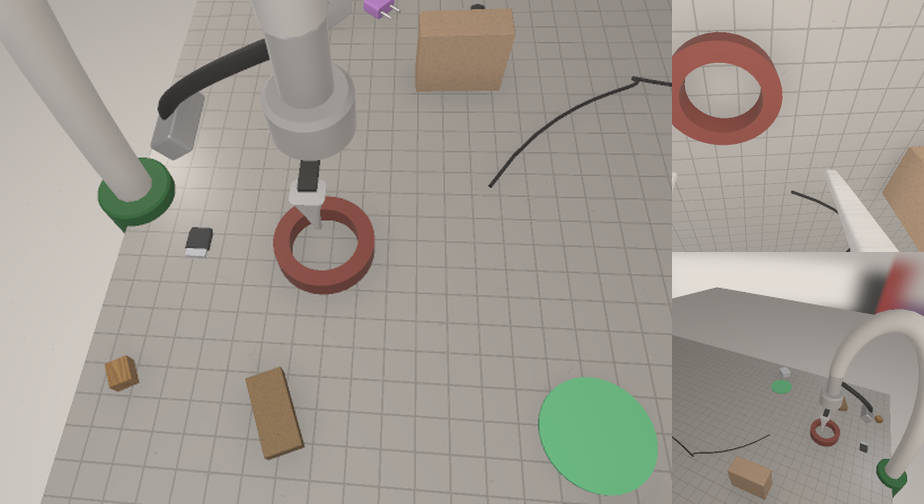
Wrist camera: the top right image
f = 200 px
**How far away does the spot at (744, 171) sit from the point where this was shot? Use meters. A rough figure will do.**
Somewhere near 0.28 meters.

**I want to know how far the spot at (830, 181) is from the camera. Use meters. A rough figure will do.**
Looks like 0.13 meters.

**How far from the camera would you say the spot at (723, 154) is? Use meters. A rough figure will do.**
0.25 meters.

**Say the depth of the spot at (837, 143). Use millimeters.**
The spot at (837, 143) sits about 279 millimeters away.

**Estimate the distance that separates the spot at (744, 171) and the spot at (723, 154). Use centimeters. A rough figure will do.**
Around 5 centimeters.

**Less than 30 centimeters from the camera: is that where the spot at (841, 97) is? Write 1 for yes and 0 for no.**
1

